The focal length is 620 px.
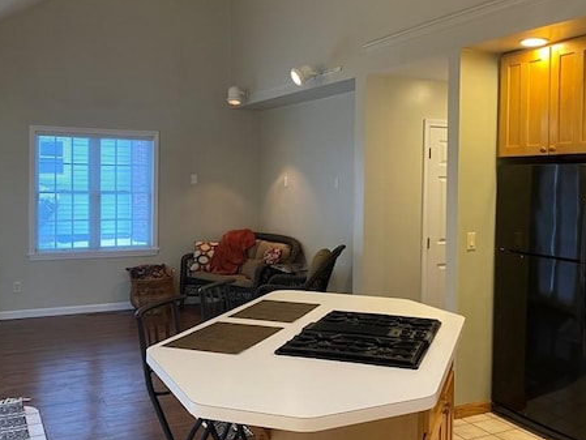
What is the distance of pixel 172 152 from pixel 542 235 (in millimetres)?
4975

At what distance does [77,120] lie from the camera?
705 cm

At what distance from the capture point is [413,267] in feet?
17.1

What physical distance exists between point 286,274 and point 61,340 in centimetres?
218

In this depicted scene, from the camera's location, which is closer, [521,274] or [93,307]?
[521,274]

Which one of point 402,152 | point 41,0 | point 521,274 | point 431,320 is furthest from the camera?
point 41,0

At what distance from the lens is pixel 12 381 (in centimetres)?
472

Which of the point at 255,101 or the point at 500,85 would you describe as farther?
the point at 255,101

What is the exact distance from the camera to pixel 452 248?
391 cm

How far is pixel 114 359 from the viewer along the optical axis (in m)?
5.34

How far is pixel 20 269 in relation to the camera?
687cm

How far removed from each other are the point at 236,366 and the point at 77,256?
5.58 metres

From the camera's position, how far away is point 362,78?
4845 mm

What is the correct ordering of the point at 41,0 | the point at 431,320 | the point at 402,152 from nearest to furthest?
the point at 431,320 → the point at 402,152 → the point at 41,0

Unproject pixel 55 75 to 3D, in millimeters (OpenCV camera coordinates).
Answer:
(-2587, -1585, 6918)

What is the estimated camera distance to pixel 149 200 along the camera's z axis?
7.50 m

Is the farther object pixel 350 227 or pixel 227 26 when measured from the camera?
pixel 227 26

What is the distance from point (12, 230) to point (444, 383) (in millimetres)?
5909

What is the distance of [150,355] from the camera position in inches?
86.2

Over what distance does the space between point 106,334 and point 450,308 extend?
3.64 metres

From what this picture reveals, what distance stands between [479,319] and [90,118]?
5.00m

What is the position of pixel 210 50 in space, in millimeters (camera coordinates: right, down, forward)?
(-998, -2070, 7614)

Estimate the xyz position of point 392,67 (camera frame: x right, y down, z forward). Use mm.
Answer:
(722, -1111, 4475)
